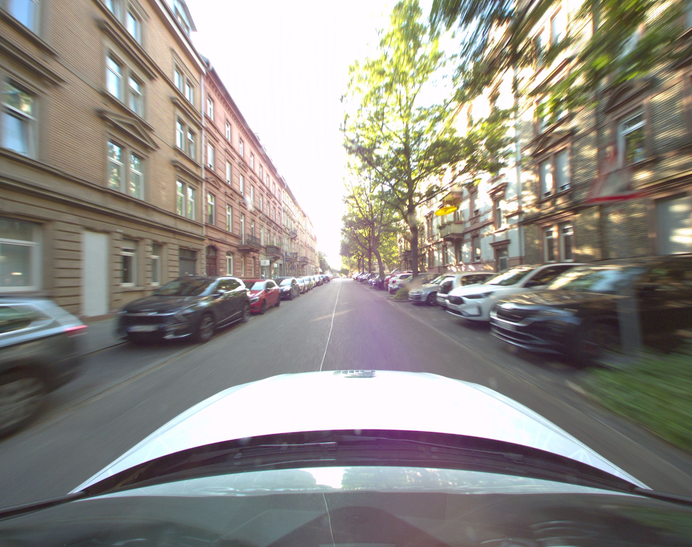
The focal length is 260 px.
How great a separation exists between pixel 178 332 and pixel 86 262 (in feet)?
21.2

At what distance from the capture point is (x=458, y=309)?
706cm

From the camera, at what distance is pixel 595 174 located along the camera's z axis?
337 centimetres

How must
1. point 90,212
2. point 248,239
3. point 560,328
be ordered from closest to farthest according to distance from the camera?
point 560,328, point 90,212, point 248,239

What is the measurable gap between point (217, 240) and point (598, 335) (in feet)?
64.7

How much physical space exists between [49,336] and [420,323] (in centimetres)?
749

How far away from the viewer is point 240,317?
28.9ft

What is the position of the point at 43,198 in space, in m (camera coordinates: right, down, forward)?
(-9.00, -2.11, 7.59)

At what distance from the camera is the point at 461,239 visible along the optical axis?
24.0m

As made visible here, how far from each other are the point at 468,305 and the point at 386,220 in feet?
68.0

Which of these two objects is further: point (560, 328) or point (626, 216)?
point (626, 216)

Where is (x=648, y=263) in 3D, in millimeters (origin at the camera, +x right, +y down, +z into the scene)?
(4579, -126, 3980)

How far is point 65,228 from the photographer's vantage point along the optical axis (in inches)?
322

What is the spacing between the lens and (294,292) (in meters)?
17.7

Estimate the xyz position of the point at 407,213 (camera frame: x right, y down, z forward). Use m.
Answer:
(3.10, -3.17, 14.25)

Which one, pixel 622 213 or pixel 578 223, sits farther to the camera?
pixel 578 223

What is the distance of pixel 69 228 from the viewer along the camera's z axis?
8.30 m

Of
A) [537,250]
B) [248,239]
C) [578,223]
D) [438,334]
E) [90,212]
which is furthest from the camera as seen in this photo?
[248,239]

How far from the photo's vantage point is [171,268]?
1316 centimetres

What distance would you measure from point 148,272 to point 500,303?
1369 centimetres

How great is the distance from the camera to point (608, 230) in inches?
423

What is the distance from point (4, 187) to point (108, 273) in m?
3.80

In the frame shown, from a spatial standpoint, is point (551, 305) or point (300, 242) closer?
point (551, 305)
